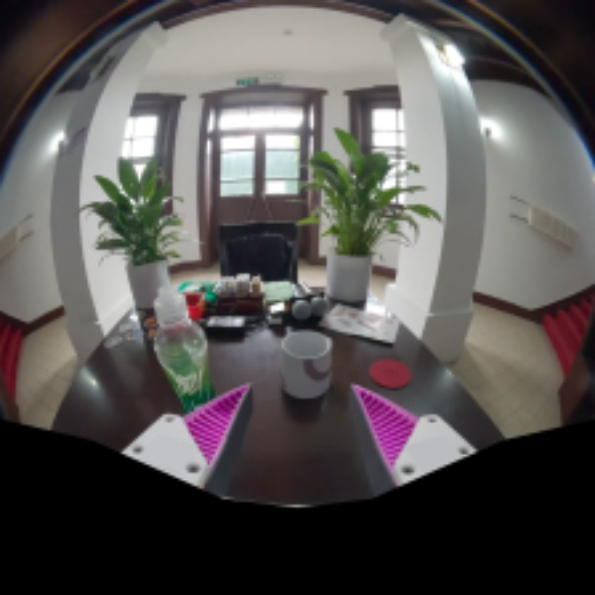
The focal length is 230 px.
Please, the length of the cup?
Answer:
12 centimeters
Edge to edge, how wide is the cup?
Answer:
8 centimeters
